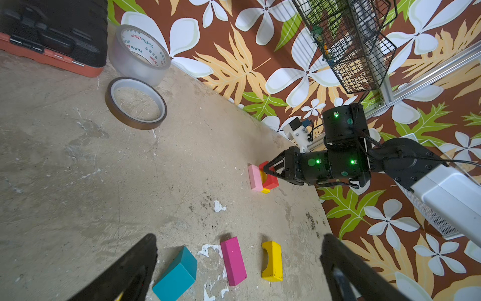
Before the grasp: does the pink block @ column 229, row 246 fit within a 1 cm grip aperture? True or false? false
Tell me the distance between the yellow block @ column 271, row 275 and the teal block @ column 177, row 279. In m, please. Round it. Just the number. 0.18
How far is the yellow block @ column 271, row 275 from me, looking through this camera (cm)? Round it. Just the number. 30
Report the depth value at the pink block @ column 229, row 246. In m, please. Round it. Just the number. 0.28
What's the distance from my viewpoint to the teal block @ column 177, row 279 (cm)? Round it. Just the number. 20
